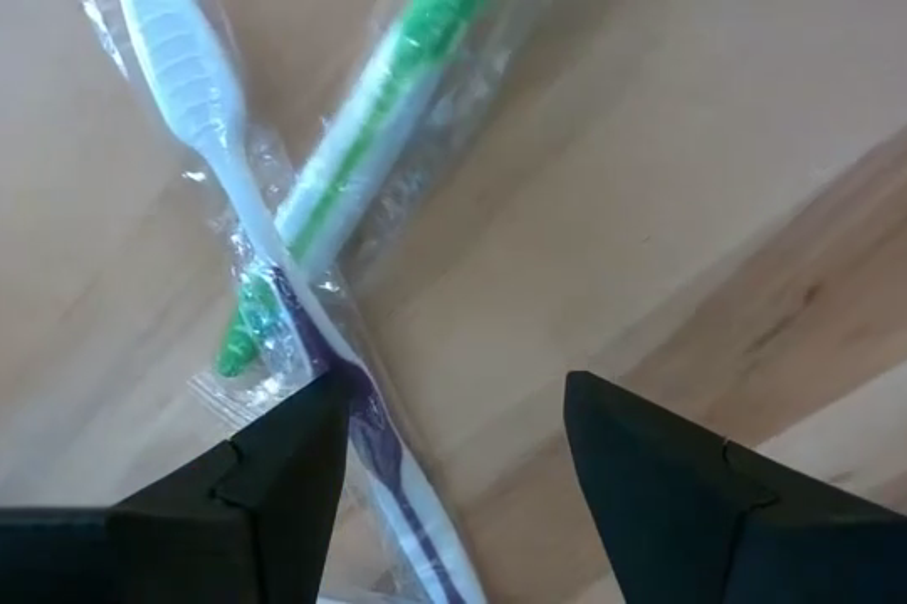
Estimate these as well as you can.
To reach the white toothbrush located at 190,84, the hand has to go left.
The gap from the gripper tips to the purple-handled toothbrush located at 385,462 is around 3.2 cm.
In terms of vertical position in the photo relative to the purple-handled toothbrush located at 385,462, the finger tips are further up.
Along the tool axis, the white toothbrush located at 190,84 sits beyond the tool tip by 1.0 cm.
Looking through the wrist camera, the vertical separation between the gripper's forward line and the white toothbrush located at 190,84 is 6.0 cm up.
